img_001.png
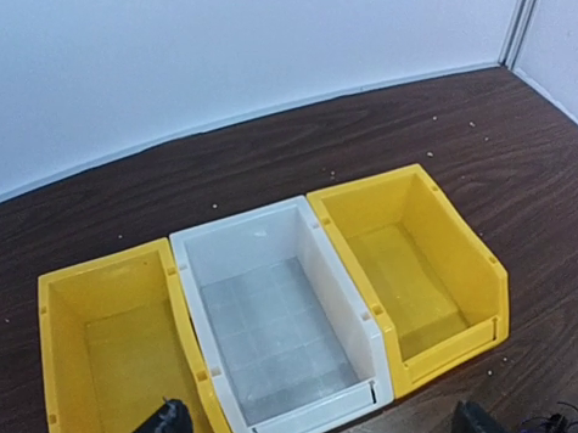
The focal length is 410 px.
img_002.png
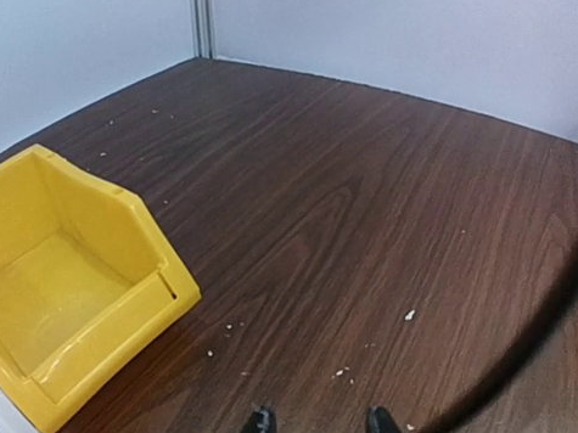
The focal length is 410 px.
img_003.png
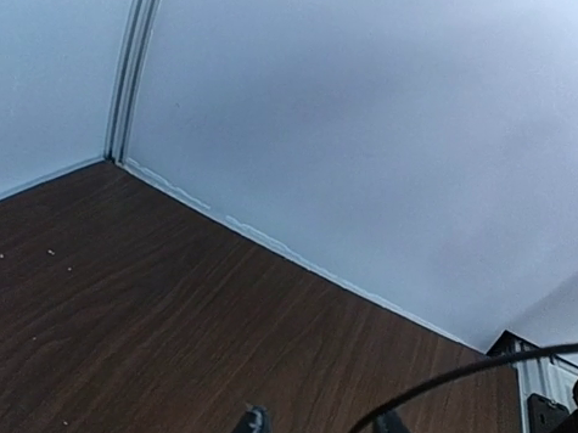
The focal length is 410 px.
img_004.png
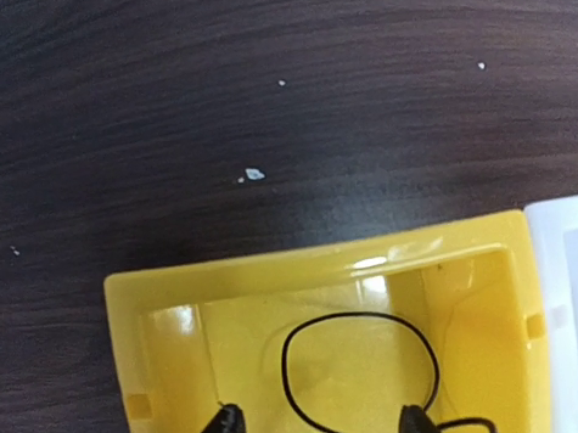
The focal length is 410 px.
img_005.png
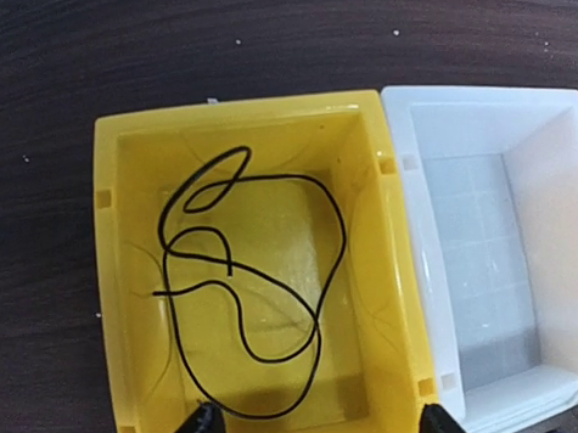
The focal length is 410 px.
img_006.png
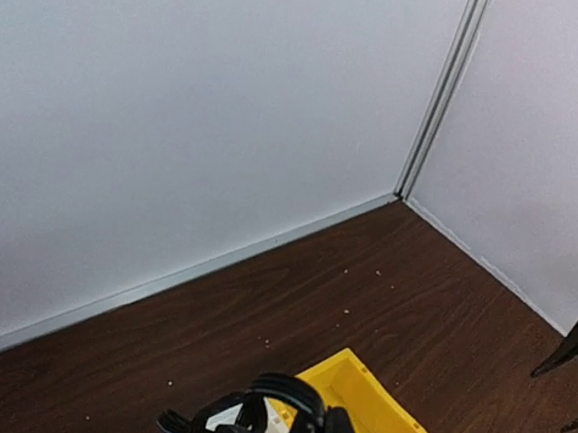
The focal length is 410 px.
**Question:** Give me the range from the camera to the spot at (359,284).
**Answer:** 65 cm.

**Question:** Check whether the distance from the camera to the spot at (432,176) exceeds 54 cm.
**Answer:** yes

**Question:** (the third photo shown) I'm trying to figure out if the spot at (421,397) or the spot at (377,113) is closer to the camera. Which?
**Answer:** Pretty sure it's the spot at (421,397).

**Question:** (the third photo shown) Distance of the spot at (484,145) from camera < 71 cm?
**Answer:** yes

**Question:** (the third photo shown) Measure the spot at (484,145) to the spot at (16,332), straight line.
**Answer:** It's about 55 cm.

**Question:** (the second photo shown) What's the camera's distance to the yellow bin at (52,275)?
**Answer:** Estimated at 27 cm.

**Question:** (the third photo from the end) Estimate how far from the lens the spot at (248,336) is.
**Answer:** Around 17 cm.

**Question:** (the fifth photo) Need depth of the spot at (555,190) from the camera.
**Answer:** Depth: 20 cm.

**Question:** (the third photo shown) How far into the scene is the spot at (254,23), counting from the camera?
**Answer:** Its depth is about 52 cm.

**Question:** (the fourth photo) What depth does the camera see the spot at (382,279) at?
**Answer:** Roughly 18 cm from the viewpoint.

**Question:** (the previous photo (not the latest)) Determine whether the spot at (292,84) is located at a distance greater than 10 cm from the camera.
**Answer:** yes

